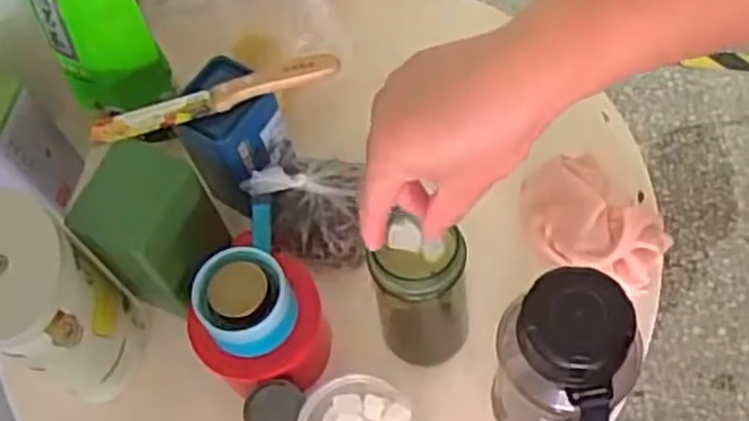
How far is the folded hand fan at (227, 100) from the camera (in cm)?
62.6
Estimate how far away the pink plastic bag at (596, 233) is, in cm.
66.0
